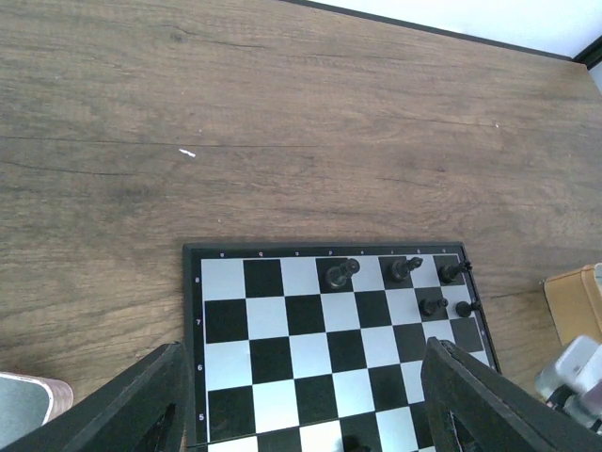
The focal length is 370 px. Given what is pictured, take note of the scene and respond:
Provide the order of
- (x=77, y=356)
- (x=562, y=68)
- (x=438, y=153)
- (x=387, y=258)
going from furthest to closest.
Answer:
(x=562, y=68) > (x=438, y=153) > (x=387, y=258) > (x=77, y=356)

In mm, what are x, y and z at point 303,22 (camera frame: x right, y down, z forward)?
(-2, -265, 469)

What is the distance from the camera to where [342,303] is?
31.4 centimetres

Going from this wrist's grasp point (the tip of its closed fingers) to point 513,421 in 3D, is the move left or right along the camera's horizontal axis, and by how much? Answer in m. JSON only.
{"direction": "right", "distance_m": 0.032}

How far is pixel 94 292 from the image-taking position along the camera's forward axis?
0.270m

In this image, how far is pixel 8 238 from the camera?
0.264 m

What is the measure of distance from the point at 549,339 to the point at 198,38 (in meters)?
0.506

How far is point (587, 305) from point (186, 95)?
1.519ft

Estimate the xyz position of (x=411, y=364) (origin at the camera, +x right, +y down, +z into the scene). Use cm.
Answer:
(9.1, 11.6, 31.3)

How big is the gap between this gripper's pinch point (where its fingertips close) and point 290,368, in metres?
0.197

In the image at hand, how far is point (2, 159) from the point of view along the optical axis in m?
0.284

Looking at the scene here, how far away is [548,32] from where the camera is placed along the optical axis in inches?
25.92

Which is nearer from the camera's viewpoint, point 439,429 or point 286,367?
point 439,429

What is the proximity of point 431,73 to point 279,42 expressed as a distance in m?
0.222

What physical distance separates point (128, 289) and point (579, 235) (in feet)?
1.778

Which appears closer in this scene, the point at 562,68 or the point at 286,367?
the point at 286,367

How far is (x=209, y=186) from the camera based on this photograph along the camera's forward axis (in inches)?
13.16

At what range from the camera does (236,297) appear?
28.7 centimetres

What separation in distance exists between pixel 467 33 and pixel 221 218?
1.854 ft

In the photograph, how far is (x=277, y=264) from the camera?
0.309 m

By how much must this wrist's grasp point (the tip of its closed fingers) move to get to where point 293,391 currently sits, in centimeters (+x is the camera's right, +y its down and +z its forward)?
(-0.9, 8.6, 17.8)

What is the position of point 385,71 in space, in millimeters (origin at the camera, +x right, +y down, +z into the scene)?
(106, -209, 484)

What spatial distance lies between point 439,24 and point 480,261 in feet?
1.365

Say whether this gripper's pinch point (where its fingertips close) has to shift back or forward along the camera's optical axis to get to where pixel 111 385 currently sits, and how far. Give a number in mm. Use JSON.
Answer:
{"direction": "back", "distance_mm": 27}

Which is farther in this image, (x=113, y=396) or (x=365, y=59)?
(x=365, y=59)

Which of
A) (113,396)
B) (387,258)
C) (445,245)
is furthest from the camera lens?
(445,245)

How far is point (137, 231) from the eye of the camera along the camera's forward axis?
0.976 ft
